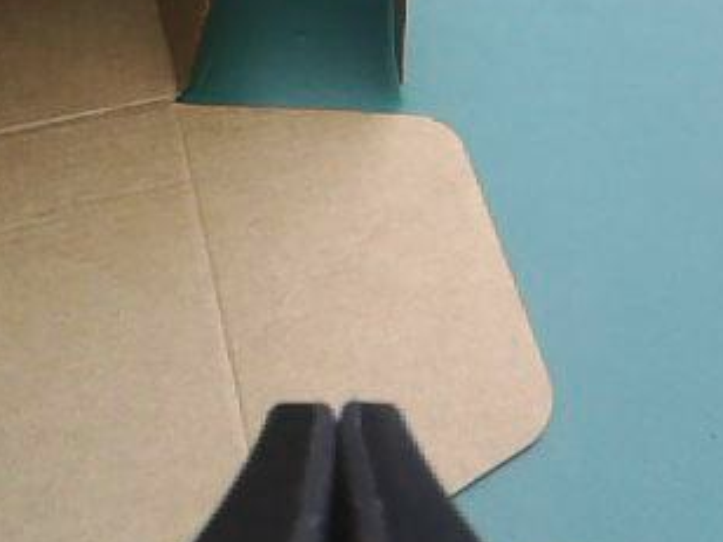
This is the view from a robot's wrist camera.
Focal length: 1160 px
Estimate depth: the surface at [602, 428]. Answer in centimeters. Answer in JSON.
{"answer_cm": 37}
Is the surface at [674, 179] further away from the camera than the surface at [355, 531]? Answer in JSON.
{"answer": true}
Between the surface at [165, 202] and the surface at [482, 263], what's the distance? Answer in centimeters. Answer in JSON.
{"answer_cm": 11}
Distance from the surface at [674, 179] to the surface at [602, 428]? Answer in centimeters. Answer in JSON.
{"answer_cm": 10}
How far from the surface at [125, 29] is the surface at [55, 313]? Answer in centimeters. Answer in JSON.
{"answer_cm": 11}
